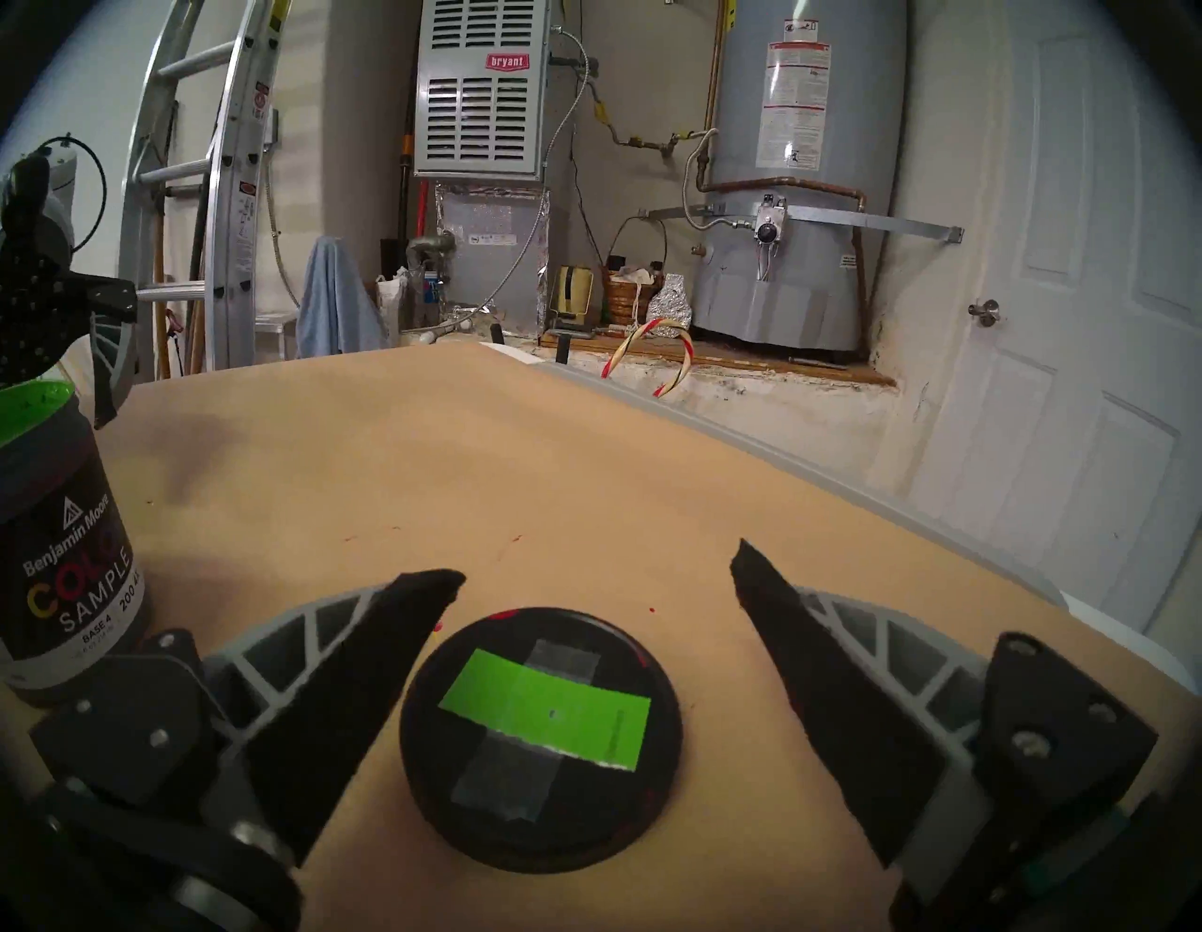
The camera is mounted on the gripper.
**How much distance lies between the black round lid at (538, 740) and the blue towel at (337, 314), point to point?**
Around 1219 millimetres.

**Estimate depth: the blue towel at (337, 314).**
The depth is 1068 millimetres.

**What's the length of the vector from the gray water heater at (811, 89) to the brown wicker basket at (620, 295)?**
It comes to 855 millimetres.

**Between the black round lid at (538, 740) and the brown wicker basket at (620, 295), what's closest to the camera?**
I'd say the black round lid.

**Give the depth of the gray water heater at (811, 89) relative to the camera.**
Depth: 1141 millimetres.

